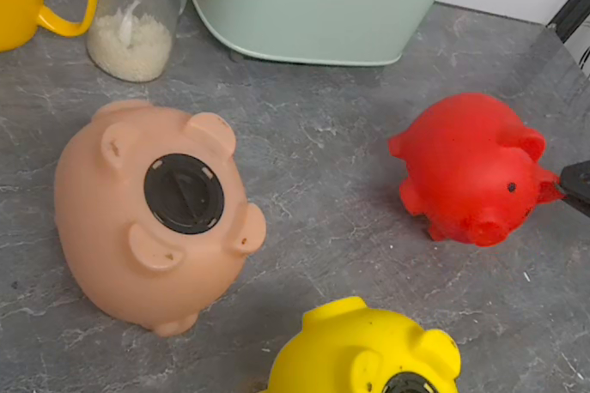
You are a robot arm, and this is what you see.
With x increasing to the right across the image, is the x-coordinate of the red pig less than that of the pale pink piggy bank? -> No
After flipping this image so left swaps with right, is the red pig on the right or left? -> Left
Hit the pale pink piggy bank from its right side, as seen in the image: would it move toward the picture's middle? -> No
